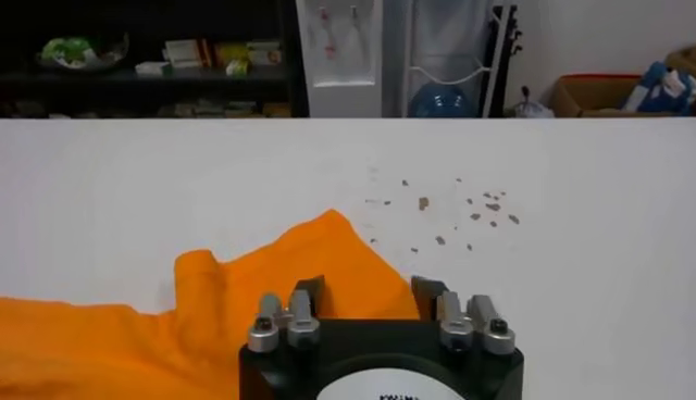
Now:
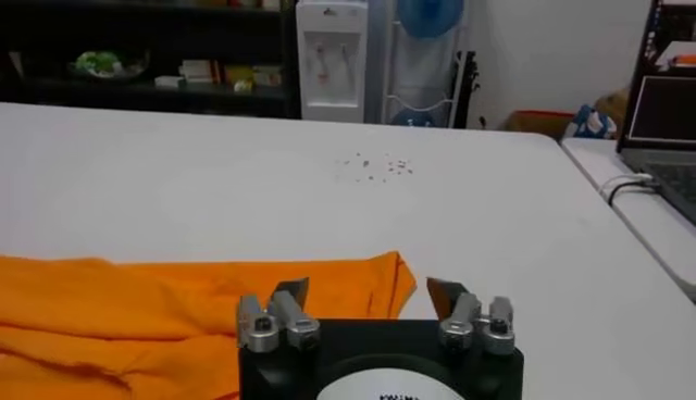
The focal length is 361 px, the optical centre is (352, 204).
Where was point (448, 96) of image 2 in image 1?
[484, 63]
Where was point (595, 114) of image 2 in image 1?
[673, 73]
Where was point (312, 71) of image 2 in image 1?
[317, 43]
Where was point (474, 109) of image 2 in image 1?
[515, 77]
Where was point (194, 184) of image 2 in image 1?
[88, 278]
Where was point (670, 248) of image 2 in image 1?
out of view
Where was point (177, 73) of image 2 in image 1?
[161, 57]
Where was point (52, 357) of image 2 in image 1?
out of view
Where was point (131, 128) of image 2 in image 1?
[22, 153]
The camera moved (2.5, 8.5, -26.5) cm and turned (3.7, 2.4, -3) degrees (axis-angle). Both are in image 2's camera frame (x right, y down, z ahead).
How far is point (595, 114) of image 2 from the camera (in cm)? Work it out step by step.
In image 1: (673, 73)
Lens distortion: small
Without the rotation = (673, 73) rotated by (-3.7, -2.4, 3) degrees = (647, 118)
Disparity in x = 647 - 595 = 52 px
Pixels from centre = 647 - 352 = 295 px
Depth = (focal length * move right - pixels from centre * move ahead) / disparity = (361 * 2.5 - 295 * (-26.5)) / 52 = (902.5 - (-7817.5)) / 52 = 8720 / 52 = 167.7 cm
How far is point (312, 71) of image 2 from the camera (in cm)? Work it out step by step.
In image 1: (317, 43)
Lens distortion: small
Without the rotation = (317, 43) rotated by (-3.7, -2.4, 3) degrees = (310, 68)
Disparity in y = 68 - 71 = -3 px, too small to triangulate
Depth by eye: about 158.0 cm
